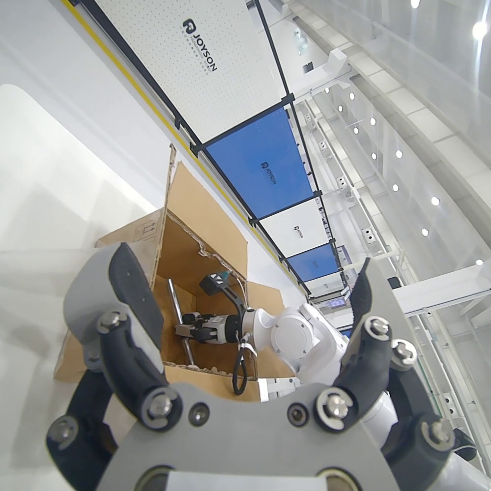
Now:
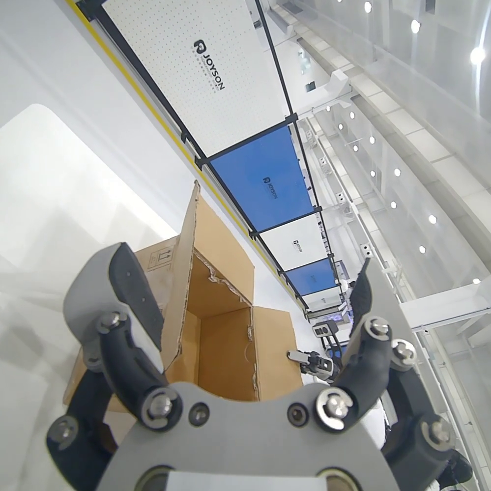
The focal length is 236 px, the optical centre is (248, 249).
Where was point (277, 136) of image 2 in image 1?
[274, 120]
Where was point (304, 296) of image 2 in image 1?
[307, 282]
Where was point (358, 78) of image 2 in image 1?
[357, 57]
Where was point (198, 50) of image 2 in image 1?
[188, 30]
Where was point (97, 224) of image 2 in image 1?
[80, 203]
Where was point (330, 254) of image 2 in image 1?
[332, 239]
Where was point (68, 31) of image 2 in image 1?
[53, 16]
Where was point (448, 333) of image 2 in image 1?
[451, 314]
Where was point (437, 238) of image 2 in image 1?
[439, 220]
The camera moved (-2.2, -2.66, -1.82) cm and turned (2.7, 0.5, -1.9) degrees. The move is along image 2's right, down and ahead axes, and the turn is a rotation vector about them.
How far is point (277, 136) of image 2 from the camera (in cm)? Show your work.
Match in image 1: (274, 120)
Lens distortion: small
Without the rotation = (274, 120) rotated by (-2.7, -0.5, 1.9) degrees = (275, 135)
Disparity in x = 275 - 277 = -2 px, too small to triangulate
Depth by eye ~ 252.6 cm
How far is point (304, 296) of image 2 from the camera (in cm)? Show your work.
Match in image 1: (307, 282)
Lens distortion: small
Without the rotation = (307, 282) rotated by (-2.7, -0.5, 1.9) degrees = (304, 295)
Disparity in y = 295 - 296 = -1 px, too small to triangulate
Depth by eye ~ 540.4 cm
